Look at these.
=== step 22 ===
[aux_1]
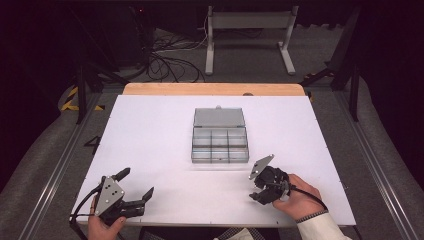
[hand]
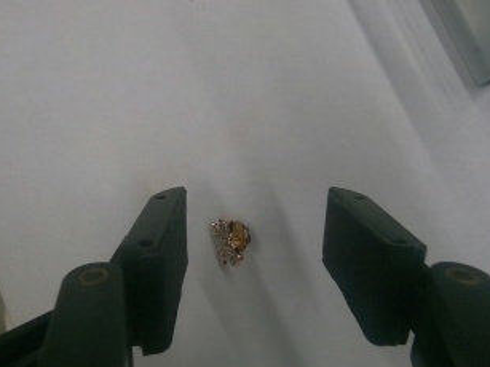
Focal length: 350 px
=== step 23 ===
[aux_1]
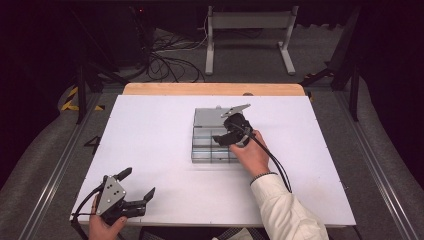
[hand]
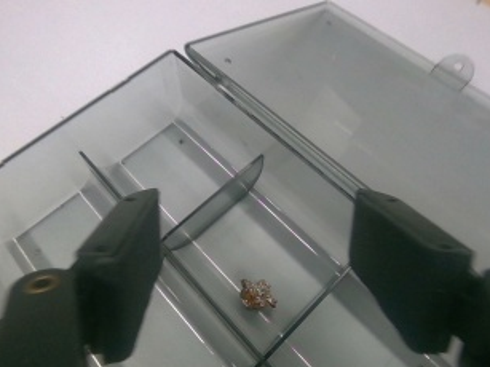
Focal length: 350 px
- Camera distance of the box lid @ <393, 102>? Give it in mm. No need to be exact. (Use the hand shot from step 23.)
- about 198 mm
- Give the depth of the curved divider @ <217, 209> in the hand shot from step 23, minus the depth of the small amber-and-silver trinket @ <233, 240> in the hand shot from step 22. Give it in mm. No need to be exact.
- 37 mm
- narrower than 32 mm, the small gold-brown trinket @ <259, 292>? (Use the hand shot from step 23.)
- yes
